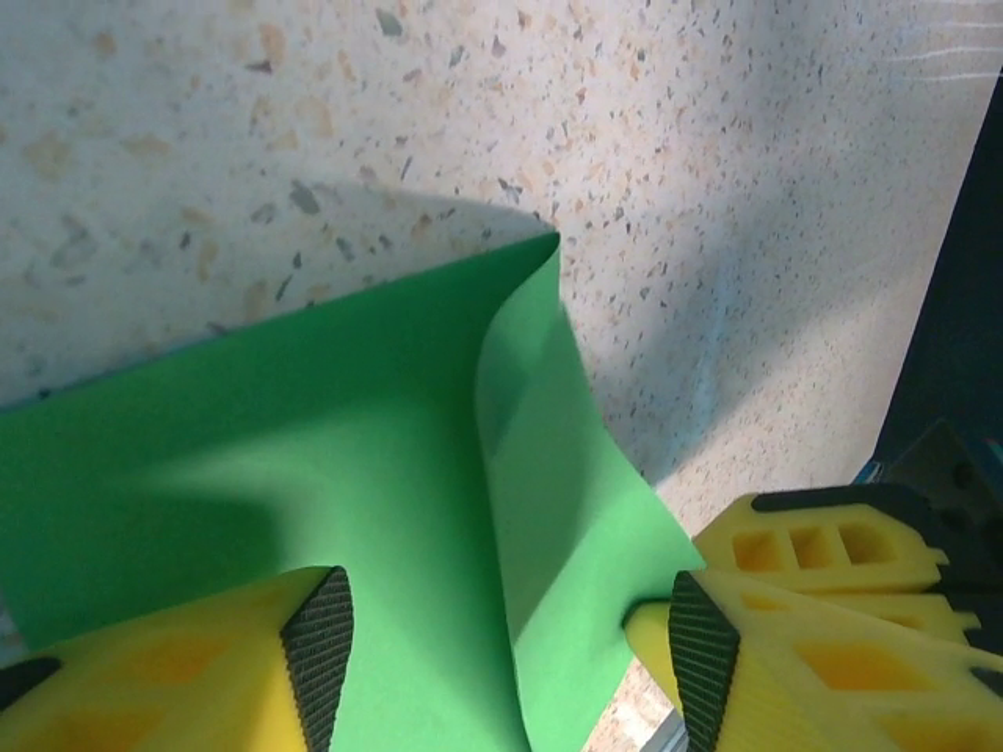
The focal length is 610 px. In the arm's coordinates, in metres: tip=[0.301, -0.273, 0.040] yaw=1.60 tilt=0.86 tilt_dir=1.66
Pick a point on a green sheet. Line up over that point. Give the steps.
Green sheet: at (401, 431)
Going straight down, the gripper lands at: (401, 528)
Offset right in the image: about 0.002 m
Offset up in the image: about 0.018 m
Image right, in the arm's axes = (cos(yaw), sin(yaw)) = (cos(1.60), sin(1.60)) = (-0.029, 1.000)
Image up, in the arm's axes = (-sin(yaw), cos(yaw)) = (-1.000, -0.029)
Move = offset right * image right + offset up * image up = 0.002 * (-0.029, 1.000) + 0.018 * (-1.000, -0.029) = (-0.018, 0.001) m
Goal = tip + move = (0.301, -0.273) + (-0.018, 0.001) = (0.283, -0.272) m
Length of the move = sqrt((-0.018)^2 + 0.001^2) = 0.018 m
Already lined up (within 0.02 m)? 0.018 < 0.02, so yes
